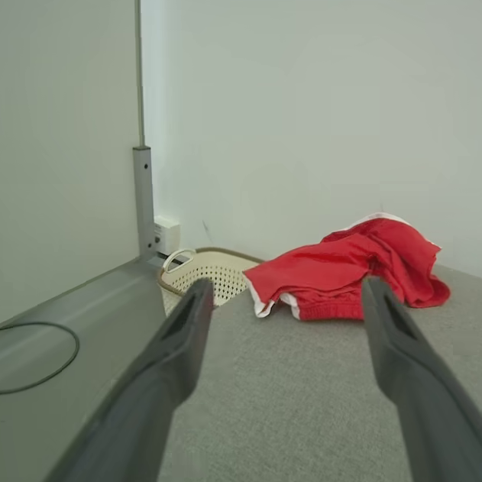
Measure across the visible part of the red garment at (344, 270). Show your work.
Actual size ≈ 21.6 cm
Endpoints: (250, 288), (435, 254)
Size in pixels = √((435 − 250)² + (288 − 254)²) = 188 px
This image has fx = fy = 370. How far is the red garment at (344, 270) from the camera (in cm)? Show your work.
Distance from the camera = focal length × actual size ÷ size in pixels = 370 × 21.6 ÷ 188 = 42.5 cm
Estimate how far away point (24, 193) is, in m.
0.685
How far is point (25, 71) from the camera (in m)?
0.625
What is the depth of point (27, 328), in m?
0.826
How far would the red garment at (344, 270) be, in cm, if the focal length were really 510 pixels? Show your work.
Distance from the camera = focal length × actual size ÷ size in pixels = 510 × 21.6 ÷ 188 = 58.6 cm
